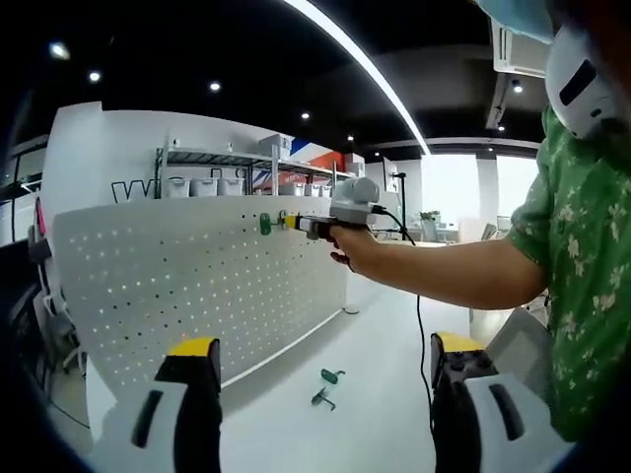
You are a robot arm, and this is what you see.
the point at x=355, y=137 distance to camera ... 4.76m
distance camera to the desk seen at x=385, y=414 ... 0.26m
the point at x=413, y=114 → the desk seen at x=385, y=414 length ... 4.53m
deeper of the point at x=280, y=361 and the point at x=413, y=114 ... The point at x=413, y=114
the point at x=178, y=233/the point at x=426, y=116 closer to camera ... The point at x=178, y=233
distance from the point at x=309, y=104 to the point at x=355, y=137 ... 2.03m
the point at x=309, y=104 compared to the point at x=431, y=181, nearer ... The point at x=309, y=104
